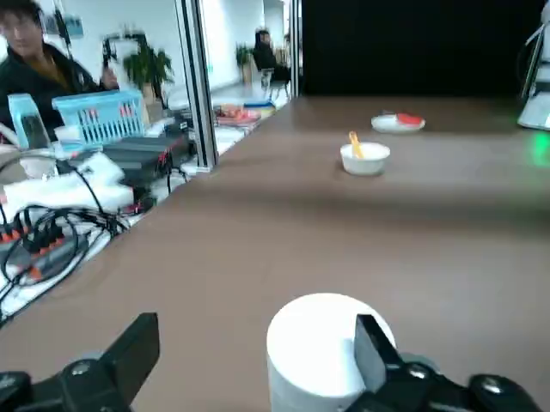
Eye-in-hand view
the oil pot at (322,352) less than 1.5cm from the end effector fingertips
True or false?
False
